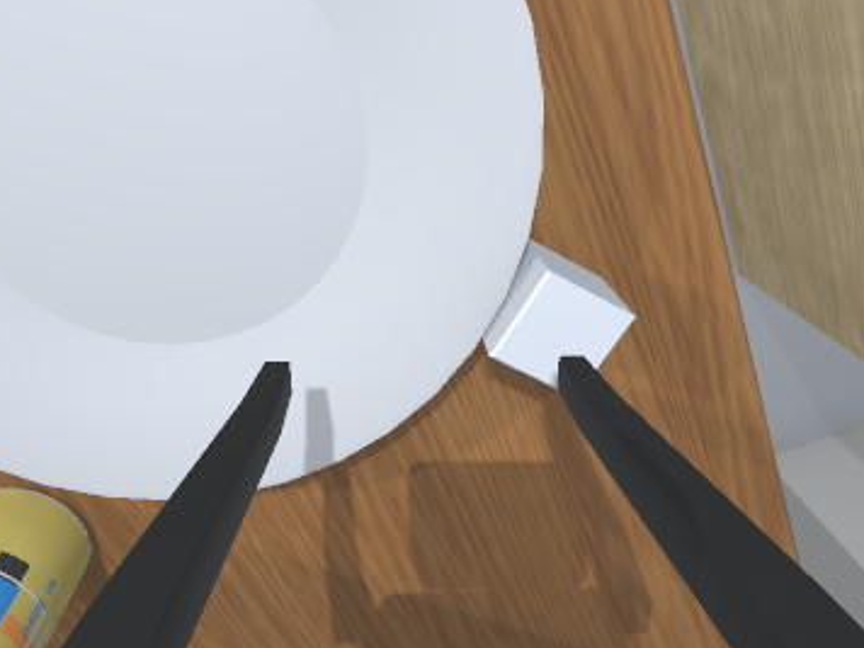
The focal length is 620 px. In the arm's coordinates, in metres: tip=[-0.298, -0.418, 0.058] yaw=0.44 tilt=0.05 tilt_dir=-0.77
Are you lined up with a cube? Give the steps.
Cube: pixel (554, 316)
Going straight down, the gripper lands at: (415, 316)
Gap right in the image ≈ 0.040 m
Gap up in the image ≈ 0.007 m
Image right, in the arm's axes = (cos(yaw), sin(yaw)) = (cos(0.44), sin(0.44)) = (0.905, 0.426)
Image up, in the arm's axes = (-sin(yaw), cos(yaw)) = (-0.426, 0.905)
Move = gap right × image right + gap up × image up = 0.040 × (0.905, 0.426) + 0.007 × (-0.426, 0.905) = (0.033, 0.023) m
Goal = tip + move = (-0.298, -0.418) + (0.033, 0.023) = (-0.265, -0.395) m
Length of the move = √(0.033² + 0.023²) = 0.040 m
Lined up (within 0.02 m)? 0.040 ≥ 0.02, so no
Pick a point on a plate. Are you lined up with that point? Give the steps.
Plate: pixel (95, 61)
Going straight down, the gripper lands at: (415, 316)
Gap right in the image ≈ -0.092 m
Gap up in the image ≈ 0.080 m
Image right, in the arm's axes = (cos(yaw), sin(yaw)) = (cos(0.44), sin(0.44)) = (0.905, 0.426)
Image up, in the arm's axes = (-sin(yaw), cos(yaw)) = (-0.426, 0.905)
Move = gap right × image right + gap up × image up = -0.092 × (0.905, 0.426) + 0.080 × (-0.426, 0.905) = (-0.117, 0.033) m
Goal = tip + move = (-0.298, -0.418) + (-0.117, 0.033) = (-0.415, -0.385) m
Length of the move = √((-0.117)² + 0.033²) = 0.122 m
Lined up (within 0.02 m)? 0.122 ≥ 0.02, so no
